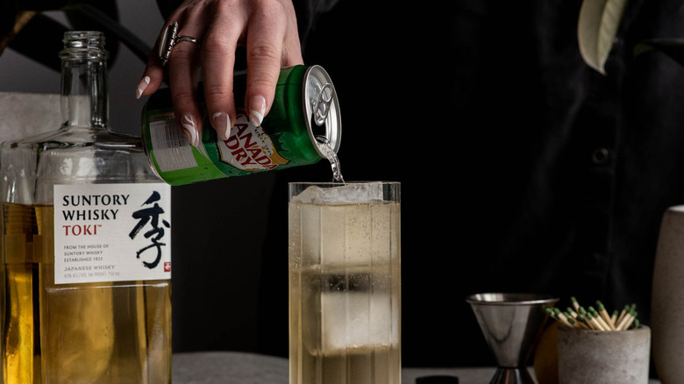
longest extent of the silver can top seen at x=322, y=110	0.05 meters
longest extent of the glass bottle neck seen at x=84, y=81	0.06 meters
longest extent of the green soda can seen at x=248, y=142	0.11 meters
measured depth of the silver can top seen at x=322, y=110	0.67 meters
